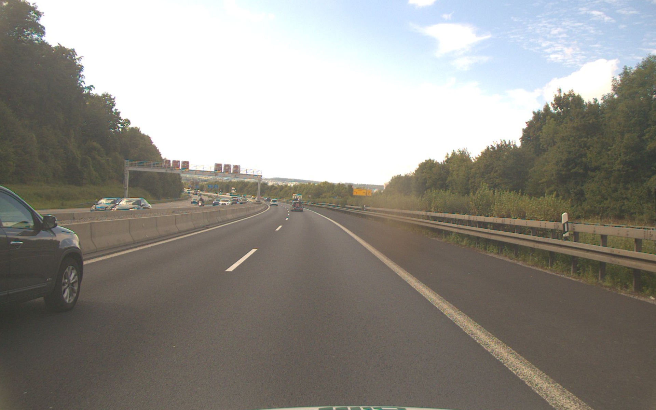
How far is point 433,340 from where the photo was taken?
6.25 m

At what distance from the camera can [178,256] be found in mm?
15165

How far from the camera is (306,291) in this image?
9659 mm

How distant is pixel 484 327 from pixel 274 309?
2899 mm

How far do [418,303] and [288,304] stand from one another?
2023mm

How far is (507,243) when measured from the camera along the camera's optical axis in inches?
765

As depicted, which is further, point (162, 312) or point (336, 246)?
point (336, 246)

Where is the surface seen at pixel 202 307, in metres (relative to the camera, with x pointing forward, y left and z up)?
(8.08, 1.92, -1.48)

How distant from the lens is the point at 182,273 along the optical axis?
1182 centimetres

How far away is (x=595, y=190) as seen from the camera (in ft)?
166

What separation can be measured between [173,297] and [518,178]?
220 ft

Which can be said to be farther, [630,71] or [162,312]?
[630,71]

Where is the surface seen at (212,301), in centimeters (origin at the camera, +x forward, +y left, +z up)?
(844, 185, -146)

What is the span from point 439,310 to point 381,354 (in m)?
2.66

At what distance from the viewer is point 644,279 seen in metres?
11.1

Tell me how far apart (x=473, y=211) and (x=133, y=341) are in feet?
60.8

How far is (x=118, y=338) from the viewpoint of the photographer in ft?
20.1

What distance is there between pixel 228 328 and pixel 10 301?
7.91 feet

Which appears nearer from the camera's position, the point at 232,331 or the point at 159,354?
the point at 159,354

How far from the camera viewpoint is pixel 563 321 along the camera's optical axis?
736cm

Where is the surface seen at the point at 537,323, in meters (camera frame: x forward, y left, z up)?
(7.25, -2.68, -1.52)

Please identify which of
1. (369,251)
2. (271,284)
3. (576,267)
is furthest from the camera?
(369,251)

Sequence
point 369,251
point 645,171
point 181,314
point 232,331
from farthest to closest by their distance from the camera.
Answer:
1. point 645,171
2. point 369,251
3. point 181,314
4. point 232,331
